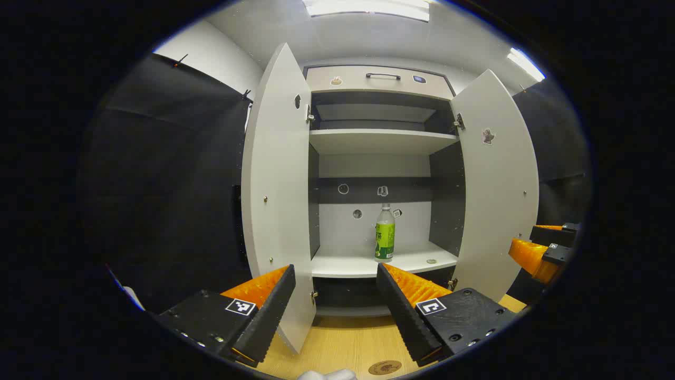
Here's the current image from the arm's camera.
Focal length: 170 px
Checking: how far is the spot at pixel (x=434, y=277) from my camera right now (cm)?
It's about 48.7 cm away.
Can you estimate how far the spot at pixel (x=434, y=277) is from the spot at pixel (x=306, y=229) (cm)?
It comes to 52.7 cm.
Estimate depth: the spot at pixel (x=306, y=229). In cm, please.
About 39.5 cm.
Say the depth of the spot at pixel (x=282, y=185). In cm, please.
Depth: 26.4 cm.
